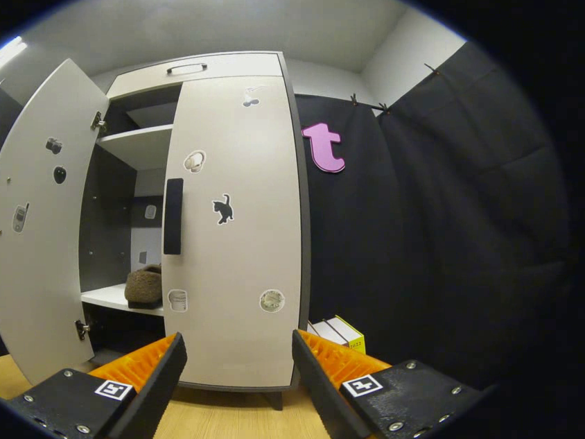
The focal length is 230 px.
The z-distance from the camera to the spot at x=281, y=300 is 14.2 inches.
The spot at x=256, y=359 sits 13.0 inches from the camera.
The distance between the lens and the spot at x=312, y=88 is 60.8 inches.
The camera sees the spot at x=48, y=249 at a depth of 8.7 inches.
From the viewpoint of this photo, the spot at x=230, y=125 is 15.9 inches away.
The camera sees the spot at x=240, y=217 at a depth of 14.7 inches.
